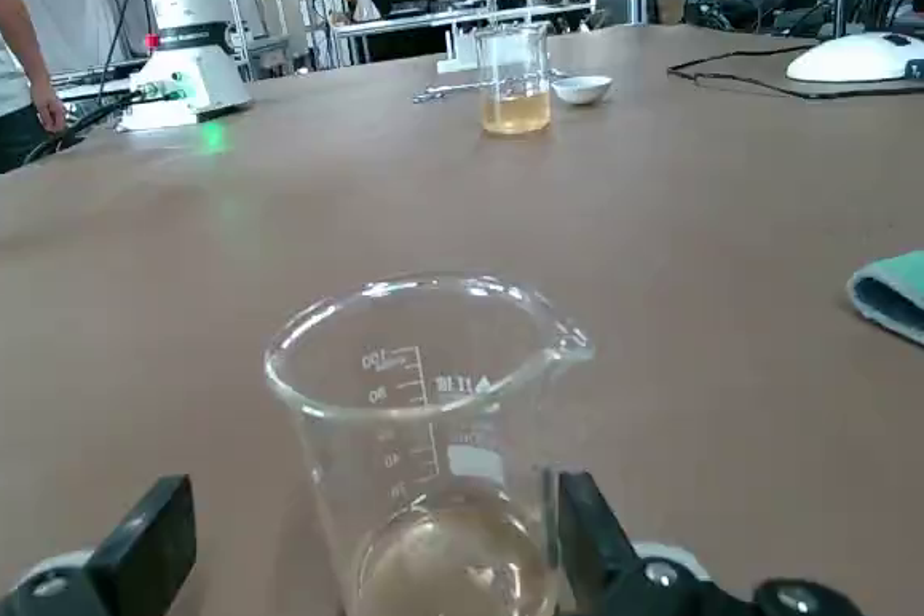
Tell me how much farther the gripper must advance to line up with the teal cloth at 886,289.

3.3 in

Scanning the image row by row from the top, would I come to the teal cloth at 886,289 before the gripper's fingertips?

Yes

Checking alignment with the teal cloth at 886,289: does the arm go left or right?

Right

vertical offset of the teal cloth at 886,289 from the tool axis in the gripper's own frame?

1.3 in up

